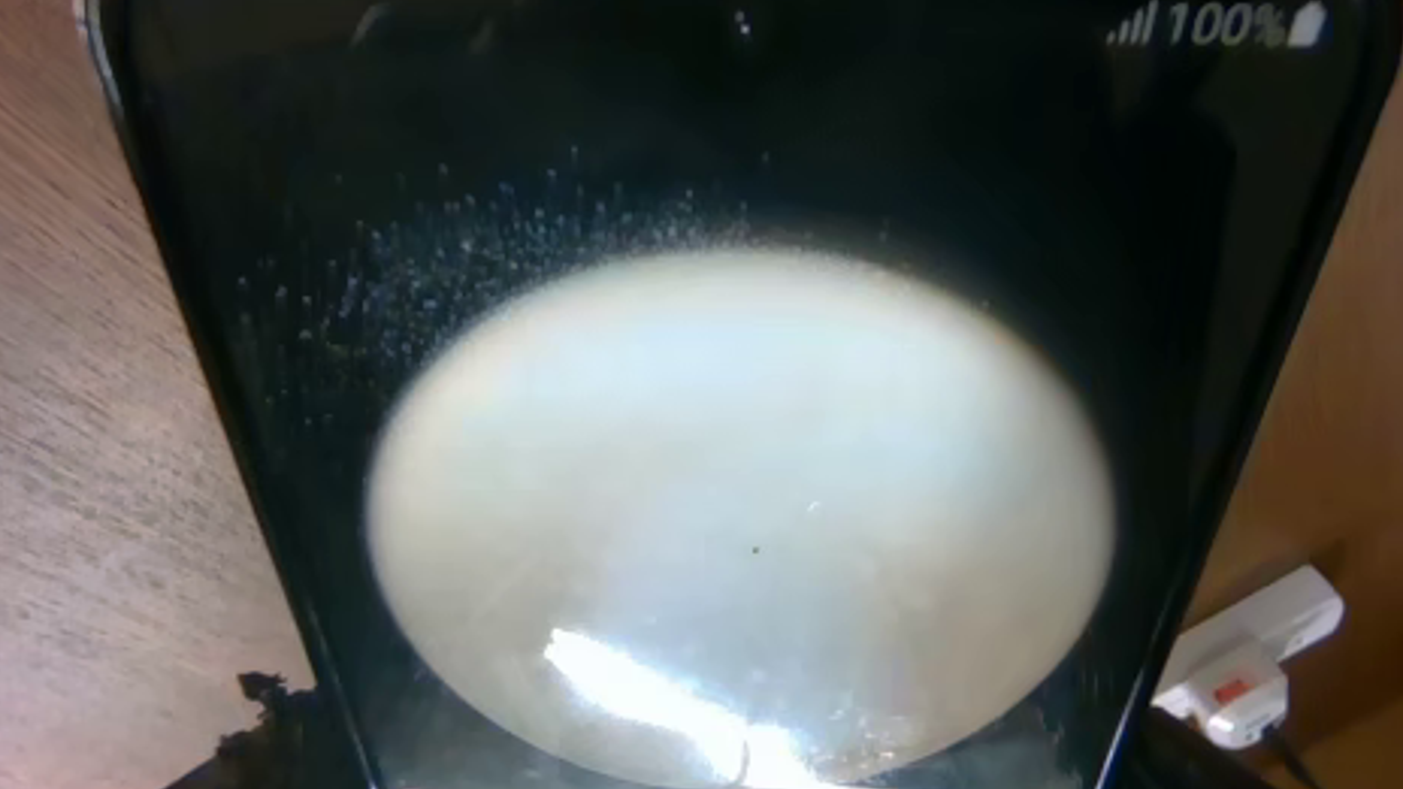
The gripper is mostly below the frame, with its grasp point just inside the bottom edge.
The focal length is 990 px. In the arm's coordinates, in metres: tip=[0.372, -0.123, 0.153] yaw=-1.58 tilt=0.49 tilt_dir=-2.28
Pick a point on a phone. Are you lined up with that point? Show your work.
Phone: at (1011, 92)
Where the gripper would land: (744, 754)
Error right in the image ≈ 0.018 m
Error up in the image ≈ 0.063 m
Image right, in the arm's axes = (cos(yaw), sin(yaw)) = (cos(-1.58), sin(-1.58)) = (-0.009, -1.000)
Image up, in the arm's axes = (-sin(yaw), cos(yaw)) = (1.000, -0.009)
Move = error right × image right + error up × image up = 0.018 × (-0.009, -1.000) + 0.063 × (1.000, -0.009) = (0.063, -0.019) m
Goal = tip + move = (0.372, -0.123) + (0.063, -0.019) = (0.435, -0.142) m
Distance to move = √(0.063² + (-0.019)²) = 0.066 m
Lined up (within 0.02 m)? 0.066 ≥ 0.02, so no
